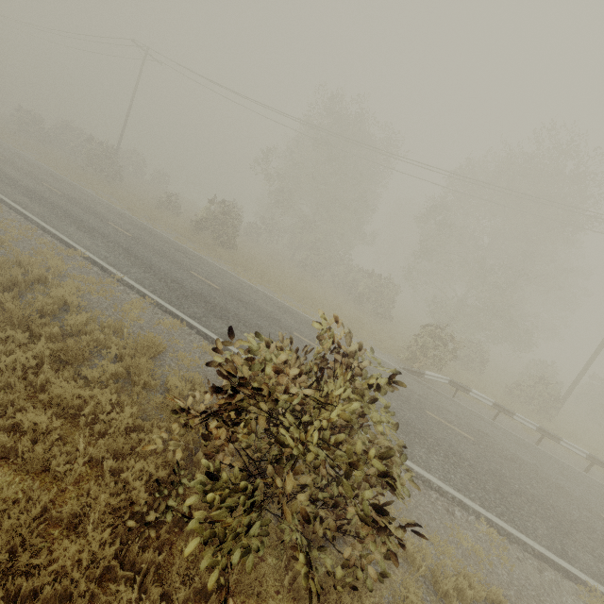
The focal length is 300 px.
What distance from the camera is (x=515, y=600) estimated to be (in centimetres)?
566

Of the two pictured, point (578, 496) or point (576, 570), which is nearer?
point (576, 570)

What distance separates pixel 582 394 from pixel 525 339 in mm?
8208

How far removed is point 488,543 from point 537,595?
3.29 ft

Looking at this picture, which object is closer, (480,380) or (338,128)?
(480,380)

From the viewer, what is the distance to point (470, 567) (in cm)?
591

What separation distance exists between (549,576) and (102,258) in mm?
15903

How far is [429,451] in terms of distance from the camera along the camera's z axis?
8781 mm

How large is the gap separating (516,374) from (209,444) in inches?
1229

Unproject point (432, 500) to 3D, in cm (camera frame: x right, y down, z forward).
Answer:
(313, 475, 722)

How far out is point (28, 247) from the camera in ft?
33.3

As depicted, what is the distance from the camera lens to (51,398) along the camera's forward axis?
5.58 meters

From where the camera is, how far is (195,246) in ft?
67.5

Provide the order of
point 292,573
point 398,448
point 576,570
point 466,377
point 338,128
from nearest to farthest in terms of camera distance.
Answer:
1. point 398,448
2. point 292,573
3. point 576,570
4. point 466,377
5. point 338,128

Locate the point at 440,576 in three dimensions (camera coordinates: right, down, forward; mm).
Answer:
(2495, 4947, 5449)

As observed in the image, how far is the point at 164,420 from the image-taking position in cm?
590

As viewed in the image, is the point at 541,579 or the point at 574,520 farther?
the point at 574,520

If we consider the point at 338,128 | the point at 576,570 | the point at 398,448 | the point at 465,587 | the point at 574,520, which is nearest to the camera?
the point at 398,448

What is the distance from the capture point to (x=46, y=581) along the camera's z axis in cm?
317

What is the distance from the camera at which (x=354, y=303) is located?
78.9 feet

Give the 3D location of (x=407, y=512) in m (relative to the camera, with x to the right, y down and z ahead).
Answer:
(2.27, 4.55, 6.51)

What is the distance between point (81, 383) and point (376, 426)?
538 cm

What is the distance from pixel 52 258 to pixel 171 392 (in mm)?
7350
